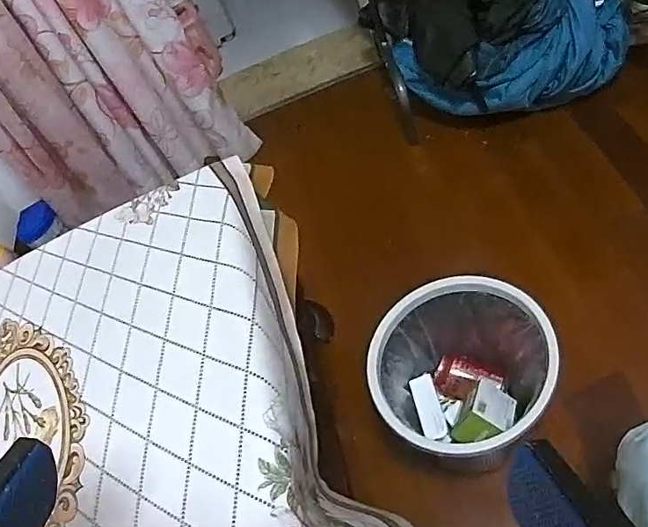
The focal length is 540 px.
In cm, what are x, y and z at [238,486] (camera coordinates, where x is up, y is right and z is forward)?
(-21.0, -7.8, 47.8)

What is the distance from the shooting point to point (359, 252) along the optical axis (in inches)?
45.20

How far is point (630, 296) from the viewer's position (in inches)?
35.14

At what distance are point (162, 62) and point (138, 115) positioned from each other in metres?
0.15

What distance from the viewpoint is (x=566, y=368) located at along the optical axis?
865 millimetres

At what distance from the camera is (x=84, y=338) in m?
0.65

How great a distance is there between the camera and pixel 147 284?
67.0 cm

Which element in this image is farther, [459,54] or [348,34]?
[348,34]

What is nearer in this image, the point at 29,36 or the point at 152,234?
the point at 152,234

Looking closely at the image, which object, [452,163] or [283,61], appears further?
[283,61]

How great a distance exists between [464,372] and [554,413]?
0.20 metres

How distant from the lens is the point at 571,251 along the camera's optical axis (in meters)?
0.99

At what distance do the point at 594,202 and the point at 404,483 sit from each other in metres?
0.68

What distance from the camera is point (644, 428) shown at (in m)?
0.44

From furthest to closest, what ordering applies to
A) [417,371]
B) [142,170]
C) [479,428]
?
[142,170]
[417,371]
[479,428]

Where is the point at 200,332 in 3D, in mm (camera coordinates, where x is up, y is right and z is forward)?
(-77, -139, 598)

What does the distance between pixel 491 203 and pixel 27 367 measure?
3.034 ft

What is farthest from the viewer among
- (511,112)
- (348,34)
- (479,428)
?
(348,34)

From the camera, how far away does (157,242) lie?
70.8cm

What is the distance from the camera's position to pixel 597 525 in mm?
77

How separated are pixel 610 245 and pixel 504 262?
0.22m

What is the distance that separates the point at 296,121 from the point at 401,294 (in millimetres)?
655

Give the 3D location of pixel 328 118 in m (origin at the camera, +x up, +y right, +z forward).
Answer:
(0.392, 0.015, 1.438)
